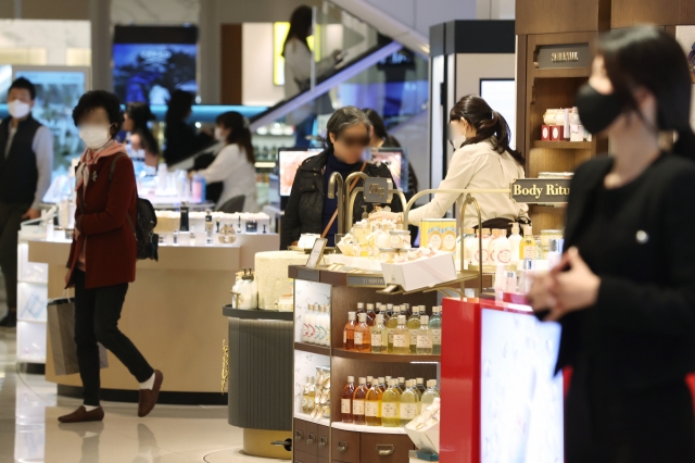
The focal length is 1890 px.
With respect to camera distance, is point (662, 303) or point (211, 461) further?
point (211, 461)

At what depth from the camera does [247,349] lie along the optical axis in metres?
9.17

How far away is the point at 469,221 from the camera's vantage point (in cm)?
979

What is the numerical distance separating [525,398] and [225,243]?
6417 mm

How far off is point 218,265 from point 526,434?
6.06 meters

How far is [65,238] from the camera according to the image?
12237 mm

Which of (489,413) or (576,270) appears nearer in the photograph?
(576,270)

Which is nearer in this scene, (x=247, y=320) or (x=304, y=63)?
(x=247, y=320)

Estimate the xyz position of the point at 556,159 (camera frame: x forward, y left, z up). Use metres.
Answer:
(12.35, -1.37, 0.47)

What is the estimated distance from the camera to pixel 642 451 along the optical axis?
355cm

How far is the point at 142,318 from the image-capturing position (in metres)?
11.7

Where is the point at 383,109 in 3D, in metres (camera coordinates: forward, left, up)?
(23.08, -0.45, 1.50)

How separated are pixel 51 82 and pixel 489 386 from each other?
595 inches

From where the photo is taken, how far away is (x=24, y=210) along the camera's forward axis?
16.7 meters

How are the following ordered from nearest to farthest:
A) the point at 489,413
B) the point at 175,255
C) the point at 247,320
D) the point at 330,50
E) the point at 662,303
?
1. the point at 662,303
2. the point at 489,413
3. the point at 247,320
4. the point at 175,255
5. the point at 330,50

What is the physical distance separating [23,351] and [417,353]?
657cm

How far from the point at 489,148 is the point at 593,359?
6.20 meters

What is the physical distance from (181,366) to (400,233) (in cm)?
456

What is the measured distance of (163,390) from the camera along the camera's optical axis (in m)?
11.7

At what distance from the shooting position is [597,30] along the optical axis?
11.3 metres

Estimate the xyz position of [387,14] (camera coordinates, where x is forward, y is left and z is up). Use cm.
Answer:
(1948, -41, 224)

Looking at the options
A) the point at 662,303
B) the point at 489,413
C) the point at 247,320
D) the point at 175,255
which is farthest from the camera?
the point at 175,255

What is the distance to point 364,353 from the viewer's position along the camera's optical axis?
7511mm
